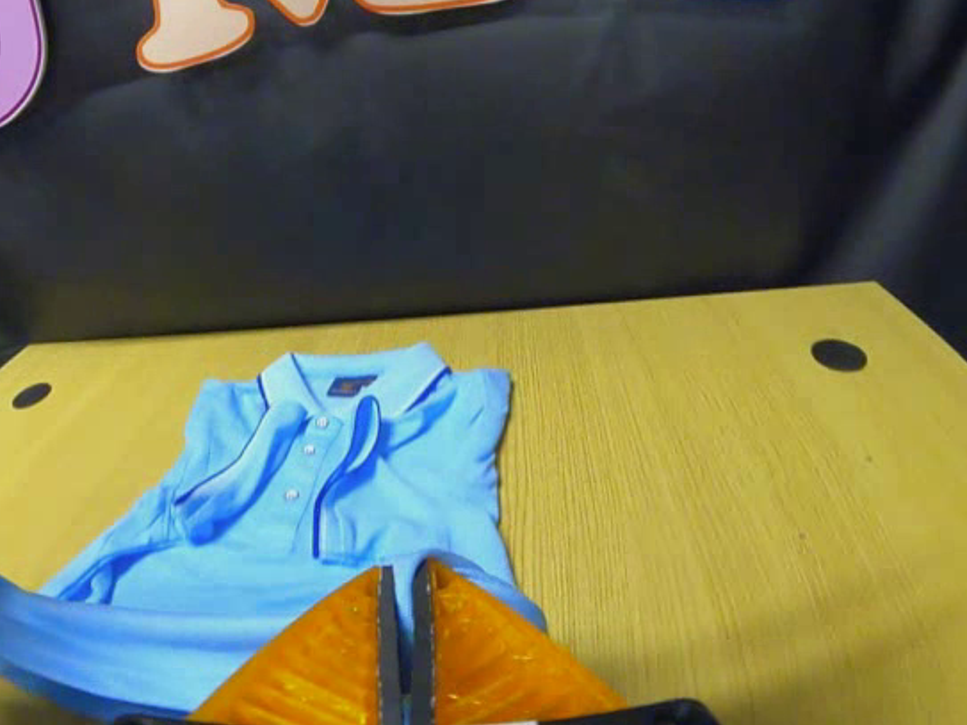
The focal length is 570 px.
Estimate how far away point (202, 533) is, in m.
0.333
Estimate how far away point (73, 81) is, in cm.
44.2
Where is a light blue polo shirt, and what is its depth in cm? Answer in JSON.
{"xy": [332, 483], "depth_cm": 35.5}
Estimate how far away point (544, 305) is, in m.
0.570
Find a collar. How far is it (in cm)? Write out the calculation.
Location: (403, 367)
Opposite edges: (263, 390), (442, 376)
Size in pixels = √((442 - 263)² + (390 - 376)²) = 180 px
Actual size ≈ 16.3 cm
Distance from the camera = focal length × actual size / size in pixels = 570 × 16.3 / 180 = 51.6 cm
